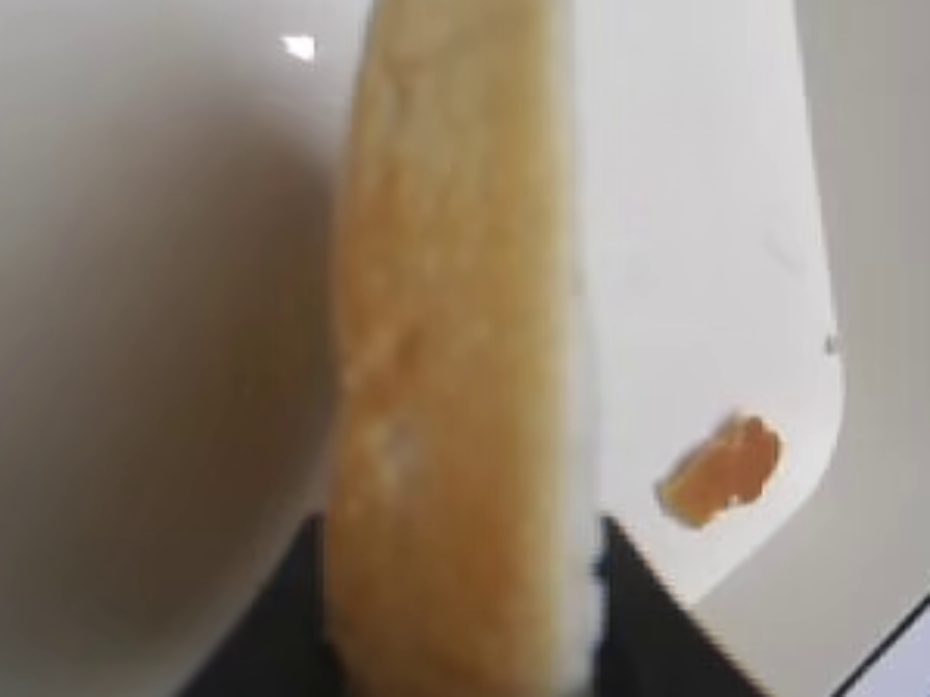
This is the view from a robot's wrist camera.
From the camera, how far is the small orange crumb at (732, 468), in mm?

244mm

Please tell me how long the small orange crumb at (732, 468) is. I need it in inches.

0.9in

